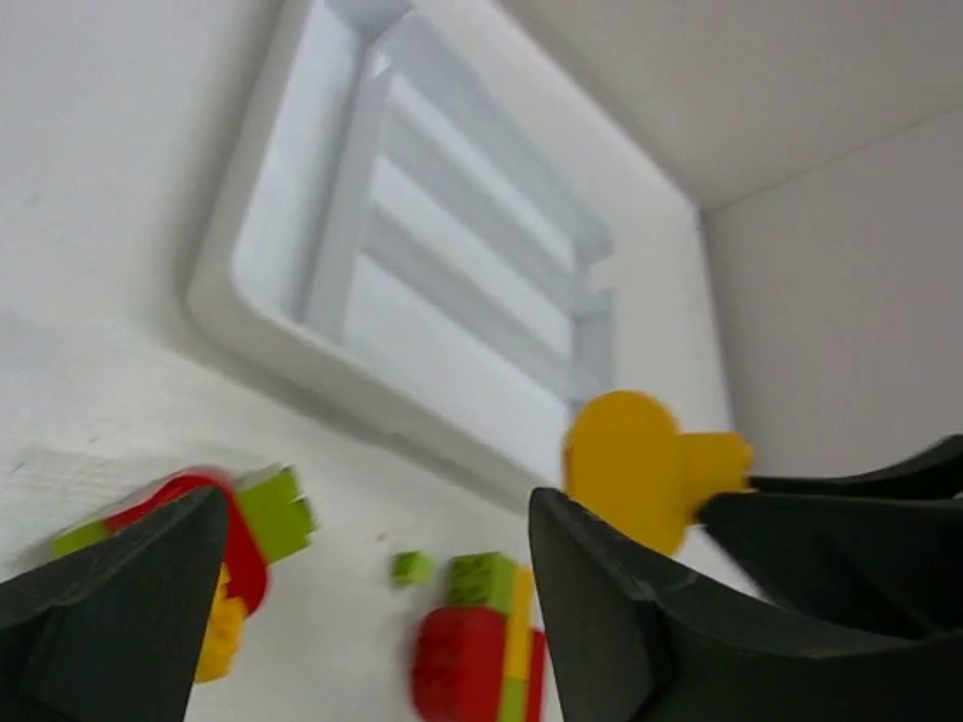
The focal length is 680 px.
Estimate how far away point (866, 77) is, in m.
0.702
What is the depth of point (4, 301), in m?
0.253
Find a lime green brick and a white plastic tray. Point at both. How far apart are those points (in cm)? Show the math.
Lime green brick: at (483, 577), depth ≈ 37.9 cm
White plastic tray: at (398, 255), depth ≈ 39.8 cm
Gap in the image plane ≈ 19.0 cm
Depth gap = 39.8 - 37.9 = 1.9 cm
Distance = √(gap in the image plane² + depth gap²) = √(19.0² + 1.9²) = 19.1 cm
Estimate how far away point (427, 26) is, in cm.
42.5
